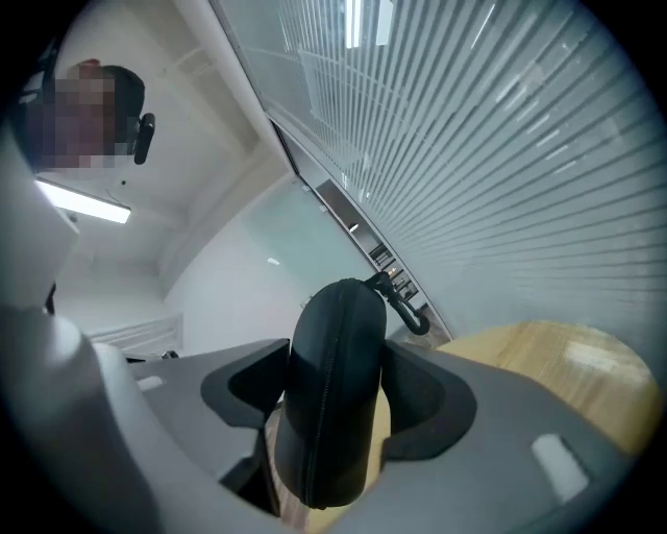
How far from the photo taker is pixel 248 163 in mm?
2005

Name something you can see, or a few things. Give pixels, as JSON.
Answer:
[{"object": "small black clip", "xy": [409, 309]}, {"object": "black glasses case", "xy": [331, 396]}]

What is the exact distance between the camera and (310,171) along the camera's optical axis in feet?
5.86

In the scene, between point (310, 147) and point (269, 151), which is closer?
point (310, 147)

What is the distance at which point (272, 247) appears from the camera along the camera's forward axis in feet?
5.87

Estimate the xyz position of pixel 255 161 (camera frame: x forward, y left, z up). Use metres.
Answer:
(2.001, 1.221, 1.573)

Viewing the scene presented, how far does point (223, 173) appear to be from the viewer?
200.9 cm

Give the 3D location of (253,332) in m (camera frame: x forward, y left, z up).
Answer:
(1.775, 1.043, -0.871)

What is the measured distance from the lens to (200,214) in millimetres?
2009

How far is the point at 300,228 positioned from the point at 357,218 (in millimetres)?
745

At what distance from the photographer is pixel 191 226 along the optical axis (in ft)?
6.59

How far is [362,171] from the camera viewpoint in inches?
22.86

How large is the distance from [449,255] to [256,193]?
91.36 inches

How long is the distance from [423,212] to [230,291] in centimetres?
220.7

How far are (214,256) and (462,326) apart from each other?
2.64 m

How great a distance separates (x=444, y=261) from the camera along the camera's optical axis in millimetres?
494

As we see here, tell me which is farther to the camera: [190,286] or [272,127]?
[190,286]

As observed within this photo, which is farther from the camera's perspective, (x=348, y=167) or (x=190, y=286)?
(x=190, y=286)
